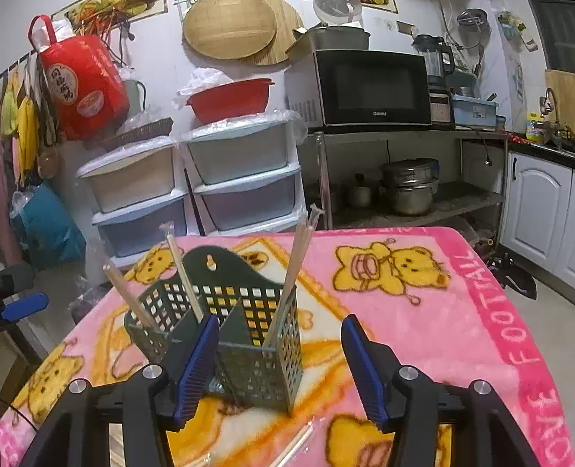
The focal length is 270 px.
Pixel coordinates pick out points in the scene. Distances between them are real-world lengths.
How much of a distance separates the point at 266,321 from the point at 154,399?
216 millimetres

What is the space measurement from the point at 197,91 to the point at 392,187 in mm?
789

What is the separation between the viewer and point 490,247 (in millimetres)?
1131

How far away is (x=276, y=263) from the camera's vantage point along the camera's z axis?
1.735 ft

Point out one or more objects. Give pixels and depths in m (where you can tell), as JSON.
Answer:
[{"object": "dark green mesh utensil caddy", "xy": [256, 373]}, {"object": "microwave", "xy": [369, 90], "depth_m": 0.731}, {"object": "pink bear blanket", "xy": [456, 338], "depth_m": 0.274}]

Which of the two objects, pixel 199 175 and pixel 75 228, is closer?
pixel 199 175

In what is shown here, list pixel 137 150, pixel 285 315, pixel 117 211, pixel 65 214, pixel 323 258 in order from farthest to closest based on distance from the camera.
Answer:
pixel 65 214, pixel 117 211, pixel 137 150, pixel 323 258, pixel 285 315

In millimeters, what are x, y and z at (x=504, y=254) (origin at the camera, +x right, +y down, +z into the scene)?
(1301, 96, 1197)

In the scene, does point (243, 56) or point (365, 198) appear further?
point (365, 198)

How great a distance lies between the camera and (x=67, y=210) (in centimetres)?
87.3

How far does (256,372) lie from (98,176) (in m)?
0.765

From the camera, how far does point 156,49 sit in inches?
31.56

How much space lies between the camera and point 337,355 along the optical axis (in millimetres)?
295

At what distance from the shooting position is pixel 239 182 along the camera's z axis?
75.6 cm

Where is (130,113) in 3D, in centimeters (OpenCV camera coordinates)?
(-59.8, -47.8, 82.4)

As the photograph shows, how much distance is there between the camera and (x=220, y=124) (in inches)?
27.24

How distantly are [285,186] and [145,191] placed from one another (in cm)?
44.2

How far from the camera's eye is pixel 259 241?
0.637 meters
